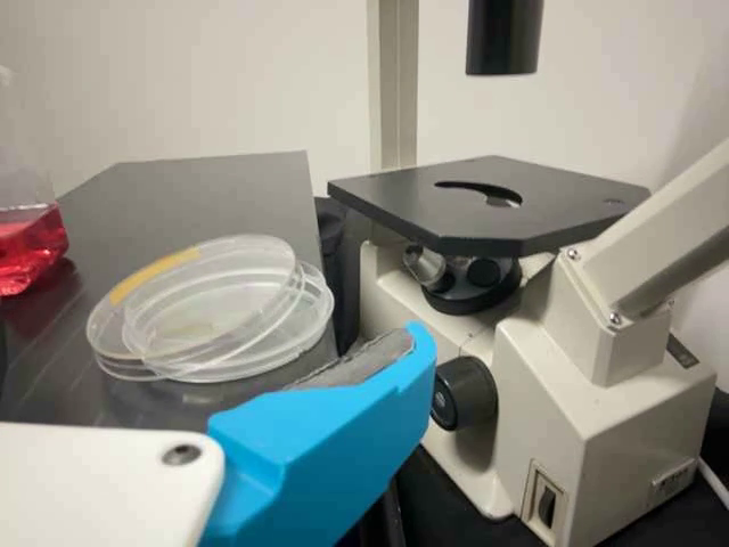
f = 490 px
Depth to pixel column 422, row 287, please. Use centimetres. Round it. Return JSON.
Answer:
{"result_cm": 39}
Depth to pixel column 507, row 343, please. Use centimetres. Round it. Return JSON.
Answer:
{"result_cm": 30}
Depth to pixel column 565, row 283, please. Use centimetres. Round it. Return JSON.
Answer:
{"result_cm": 28}
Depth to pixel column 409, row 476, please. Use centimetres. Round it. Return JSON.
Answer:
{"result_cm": 34}
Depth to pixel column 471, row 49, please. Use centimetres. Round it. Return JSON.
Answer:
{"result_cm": 32}
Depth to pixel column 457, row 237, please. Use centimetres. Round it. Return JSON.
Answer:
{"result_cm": 28}
